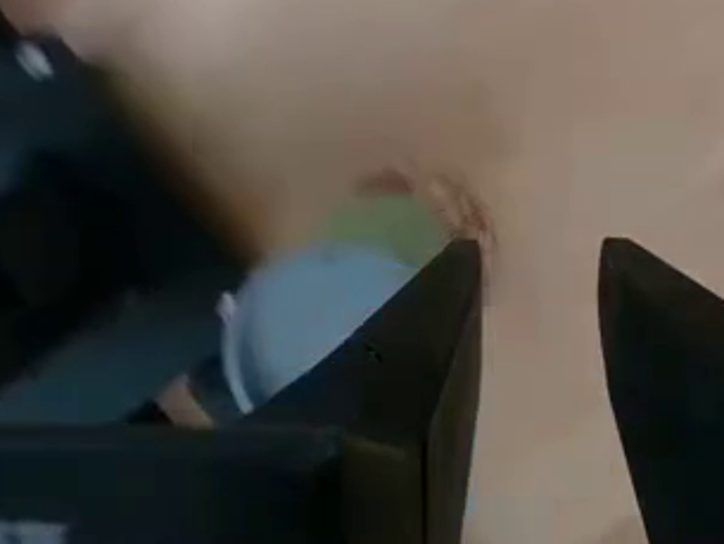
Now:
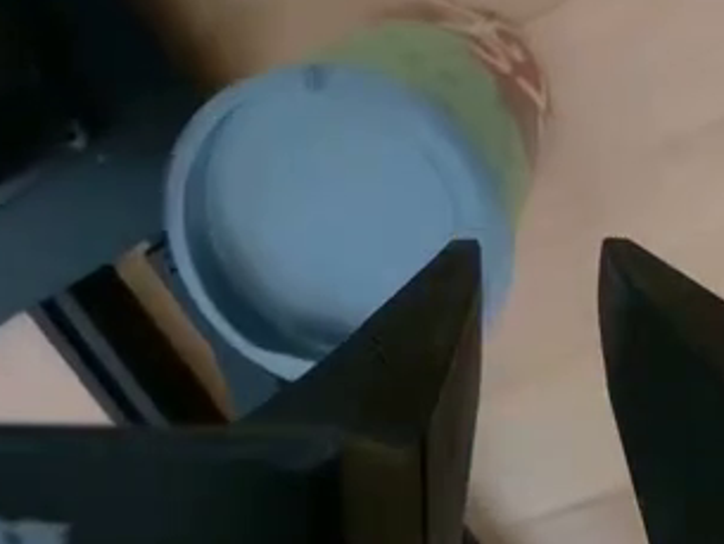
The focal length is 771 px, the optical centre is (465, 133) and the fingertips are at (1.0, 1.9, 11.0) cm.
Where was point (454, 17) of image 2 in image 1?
[418, 186]
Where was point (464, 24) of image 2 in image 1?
[426, 191]
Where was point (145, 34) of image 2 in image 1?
[186, 215]
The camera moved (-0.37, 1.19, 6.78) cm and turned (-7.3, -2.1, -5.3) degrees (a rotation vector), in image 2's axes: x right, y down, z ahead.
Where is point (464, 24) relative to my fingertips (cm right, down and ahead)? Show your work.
In image 1: (426, 191)
Lens distortion: small
Corrected for the turn = (426, 191) rotated by (7.3, 2.1, 5.3) degrees = (454, 90)
Disparity in y = 90 - 24 = 66 px
Pixels from centre = 90 - 133 = -43 px
Depth = (focal length * move down - pixels from centre * move ahead) / disparity = (771 * 1.19 - (-43) * 6.78) / 66 = (917.49 - (-291.54)) / 66 = 1209.03 / 66 = 18.3 cm
Right of the camera = (x - centre x) * depth / focal length = (464 - 465) * 18.3 / 771 = 0.0 cm
Down from the camera = (y - centre y) * depth / focal length = (24 - 133) * 18.3 / 771 = -2.6 cm
From the fingertips = (right, down, depth) - fingertips = (0.0, -2.6, 18.3) - (1.0, 1.9, 11.0) = (-1.0, -4.5, 7.3) cm
Would the fingertips close on that exact spot? no
